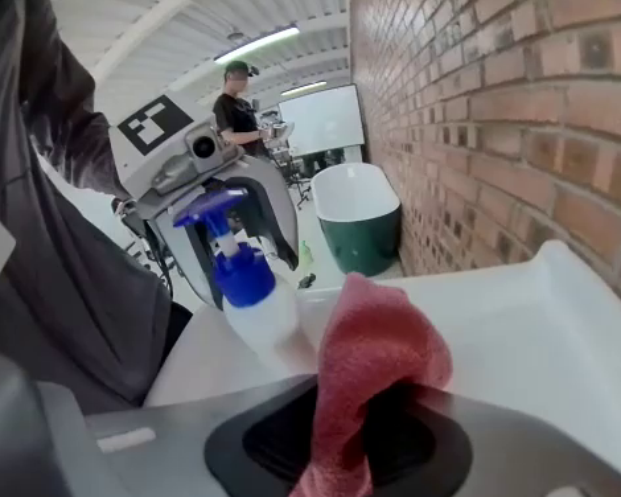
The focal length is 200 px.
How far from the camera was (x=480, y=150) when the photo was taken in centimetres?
31.0

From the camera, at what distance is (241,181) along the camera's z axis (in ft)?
0.54

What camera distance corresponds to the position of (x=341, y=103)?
2677mm

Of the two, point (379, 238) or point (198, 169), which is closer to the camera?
point (198, 169)

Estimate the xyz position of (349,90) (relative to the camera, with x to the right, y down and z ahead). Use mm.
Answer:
(490, -2336, 2562)

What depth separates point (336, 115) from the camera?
2.78m

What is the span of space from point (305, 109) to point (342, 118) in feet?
1.87

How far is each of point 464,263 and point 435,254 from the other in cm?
24.3

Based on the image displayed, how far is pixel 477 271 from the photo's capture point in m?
0.19

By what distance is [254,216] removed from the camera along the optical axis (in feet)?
0.62

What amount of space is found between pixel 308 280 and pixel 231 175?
4.834ft

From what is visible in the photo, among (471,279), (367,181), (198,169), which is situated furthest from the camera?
(367,181)

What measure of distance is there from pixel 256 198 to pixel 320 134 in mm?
3299

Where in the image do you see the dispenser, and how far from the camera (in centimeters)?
(243, 295), 11.8 centimeters

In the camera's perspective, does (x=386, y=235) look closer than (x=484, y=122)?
No

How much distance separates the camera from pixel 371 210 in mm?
1324

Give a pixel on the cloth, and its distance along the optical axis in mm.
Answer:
(371, 381), 64 mm

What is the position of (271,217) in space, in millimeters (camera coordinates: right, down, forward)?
(-30, -24, 157)

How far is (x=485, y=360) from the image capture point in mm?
125
